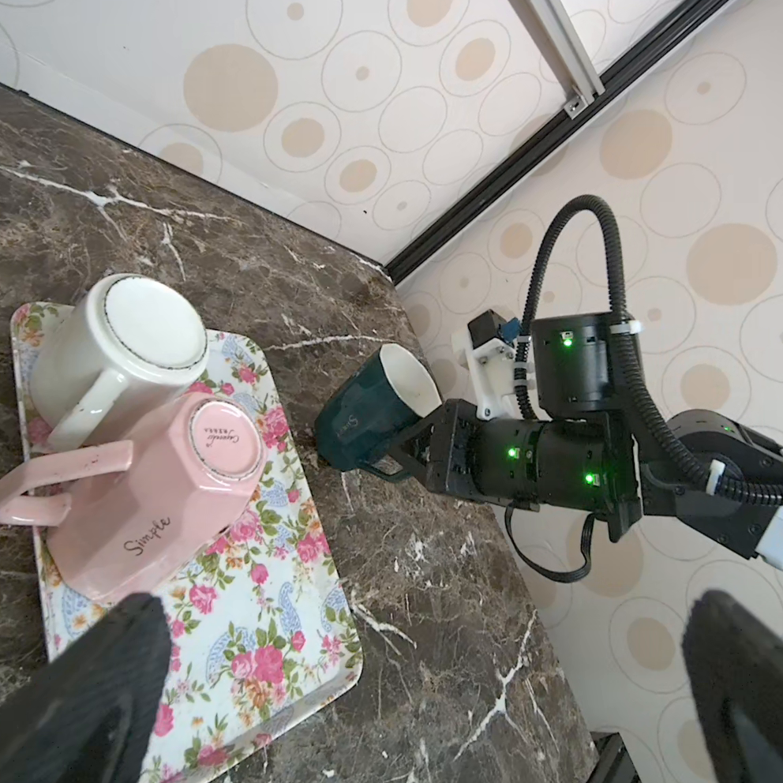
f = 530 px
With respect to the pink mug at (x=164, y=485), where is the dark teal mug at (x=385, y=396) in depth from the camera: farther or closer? farther
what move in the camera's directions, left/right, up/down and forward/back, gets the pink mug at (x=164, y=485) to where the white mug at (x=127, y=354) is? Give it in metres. left by 0.046; up by 0.060; forward by 0.048
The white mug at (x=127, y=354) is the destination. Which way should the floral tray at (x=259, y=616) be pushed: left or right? left
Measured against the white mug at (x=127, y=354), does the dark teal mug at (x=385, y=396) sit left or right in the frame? right
